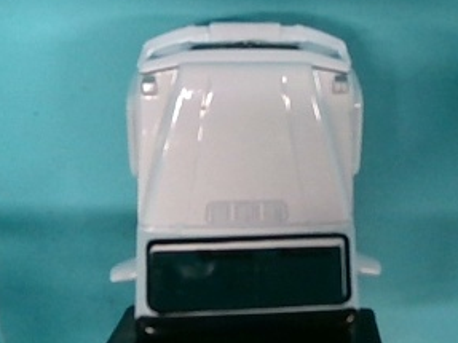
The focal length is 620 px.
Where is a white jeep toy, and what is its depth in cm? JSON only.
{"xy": [243, 109], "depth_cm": 12.5}
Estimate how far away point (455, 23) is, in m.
0.157
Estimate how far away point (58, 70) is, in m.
0.162
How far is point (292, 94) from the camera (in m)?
0.126
